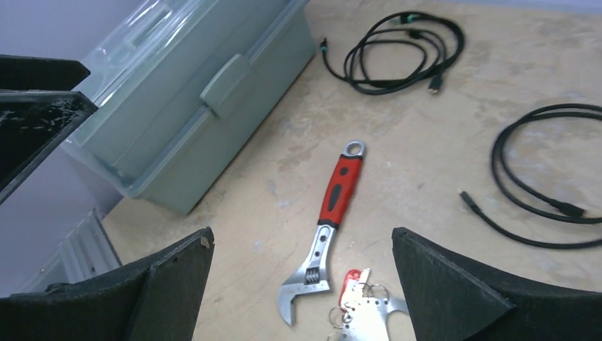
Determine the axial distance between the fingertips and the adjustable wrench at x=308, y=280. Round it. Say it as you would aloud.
eight centimetres
